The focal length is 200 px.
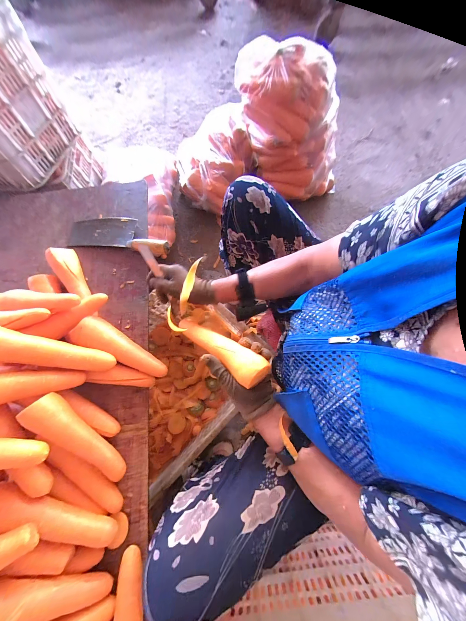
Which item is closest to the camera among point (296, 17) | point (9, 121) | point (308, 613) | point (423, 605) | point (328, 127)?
point (423, 605)

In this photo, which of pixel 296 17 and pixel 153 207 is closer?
pixel 153 207

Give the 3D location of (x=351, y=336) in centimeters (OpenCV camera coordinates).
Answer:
(15.1, 3.4, 26.0)

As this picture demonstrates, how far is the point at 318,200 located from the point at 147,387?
3.161 feet

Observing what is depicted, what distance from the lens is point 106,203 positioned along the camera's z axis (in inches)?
21.04

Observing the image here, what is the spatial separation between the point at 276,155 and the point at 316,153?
0.141 meters

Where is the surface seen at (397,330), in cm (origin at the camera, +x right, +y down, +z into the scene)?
(18.6, 2.3, 23.1)

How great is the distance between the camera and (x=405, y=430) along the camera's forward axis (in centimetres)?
18.5

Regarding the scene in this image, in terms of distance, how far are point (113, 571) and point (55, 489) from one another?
0.527ft

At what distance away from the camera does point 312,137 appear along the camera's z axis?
672 millimetres

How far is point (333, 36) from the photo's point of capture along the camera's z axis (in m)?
1.083

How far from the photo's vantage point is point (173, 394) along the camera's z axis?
2.029ft

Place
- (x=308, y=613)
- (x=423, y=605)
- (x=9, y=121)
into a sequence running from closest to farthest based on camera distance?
(x=423, y=605), (x=308, y=613), (x=9, y=121)

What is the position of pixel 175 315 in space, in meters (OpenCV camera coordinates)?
(-0.128, 0.010, 0.450)

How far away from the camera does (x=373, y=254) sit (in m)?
0.262

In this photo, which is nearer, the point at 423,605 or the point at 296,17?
the point at 423,605

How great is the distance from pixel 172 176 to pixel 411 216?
98.0 cm

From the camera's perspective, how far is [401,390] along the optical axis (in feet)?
0.637

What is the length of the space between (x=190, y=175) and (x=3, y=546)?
0.976 meters

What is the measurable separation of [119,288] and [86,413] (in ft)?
0.862

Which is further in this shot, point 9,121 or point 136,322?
point 9,121

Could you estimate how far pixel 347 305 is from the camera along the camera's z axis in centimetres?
27.7

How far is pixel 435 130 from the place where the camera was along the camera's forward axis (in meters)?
0.979
